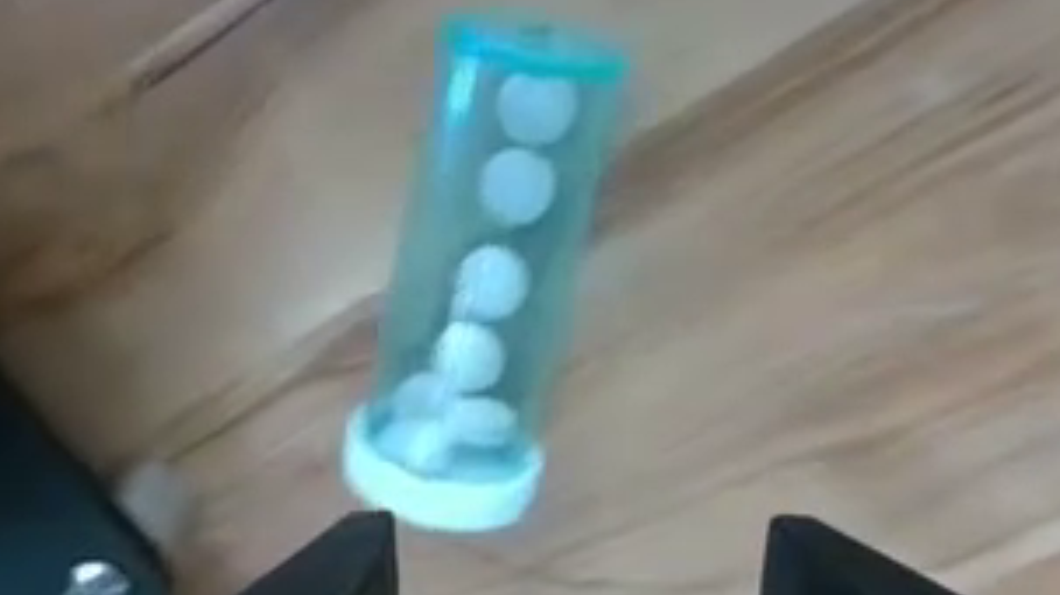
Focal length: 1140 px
Find the true width of the small bottle @ x=439, y=446.
=> About 2.4 centimeters.
how long the small bottle @ x=439, y=446 in real life
=> About 6.8 centimeters.
How far from the camera would you say the small bottle @ x=439, y=446 is?
=> About 15.5 centimeters.
